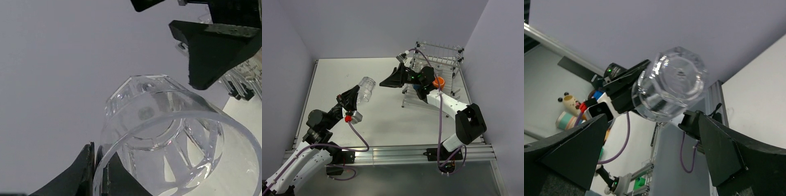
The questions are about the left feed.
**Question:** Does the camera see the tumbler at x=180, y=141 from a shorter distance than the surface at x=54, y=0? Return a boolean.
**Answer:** True

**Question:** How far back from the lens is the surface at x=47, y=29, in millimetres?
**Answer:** Roughly 653 mm.

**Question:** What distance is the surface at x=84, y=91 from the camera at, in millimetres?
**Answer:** Roughly 674 mm.

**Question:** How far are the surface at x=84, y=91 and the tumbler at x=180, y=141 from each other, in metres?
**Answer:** Roughly 0.524 m.

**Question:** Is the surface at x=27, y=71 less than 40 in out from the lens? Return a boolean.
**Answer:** True

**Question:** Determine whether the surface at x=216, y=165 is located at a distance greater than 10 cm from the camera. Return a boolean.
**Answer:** True

